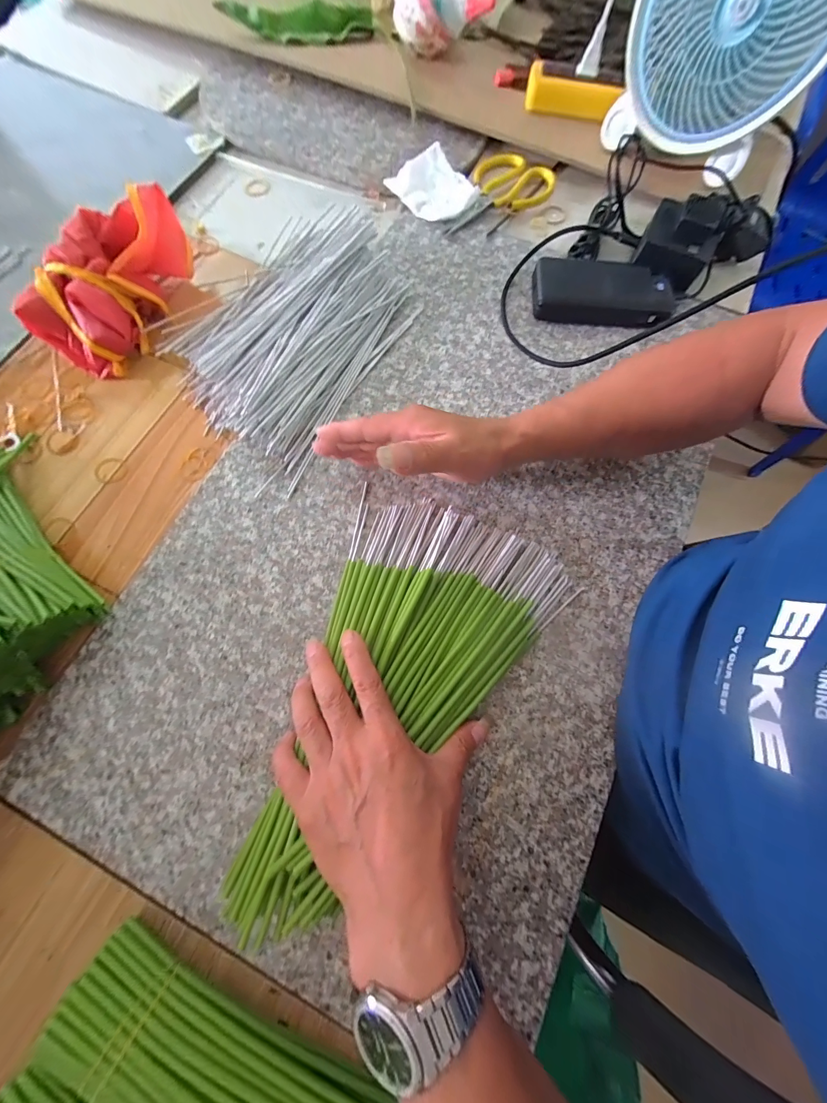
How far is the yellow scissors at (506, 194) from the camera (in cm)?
46.1
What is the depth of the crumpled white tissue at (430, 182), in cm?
46.1
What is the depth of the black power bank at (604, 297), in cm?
40.4
